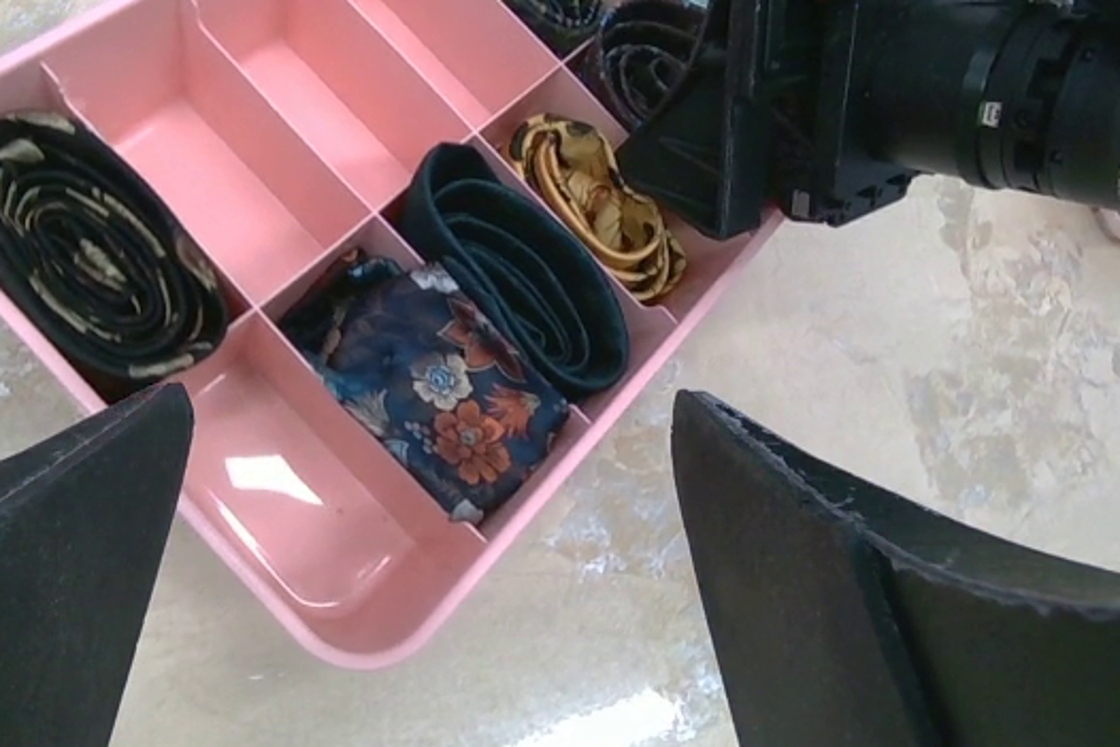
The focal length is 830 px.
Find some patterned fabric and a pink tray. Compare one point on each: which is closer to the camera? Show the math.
Patterned fabric: pixel (405, 350), depth ≈ 30.1 cm
Pink tray: pixel (286, 71), depth ≈ 40.0 cm
Comparison: 30.1 < 40.0
Closer to the camera: patterned fabric
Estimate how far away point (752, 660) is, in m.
0.107
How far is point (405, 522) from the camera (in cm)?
33.4
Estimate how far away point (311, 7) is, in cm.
37.1
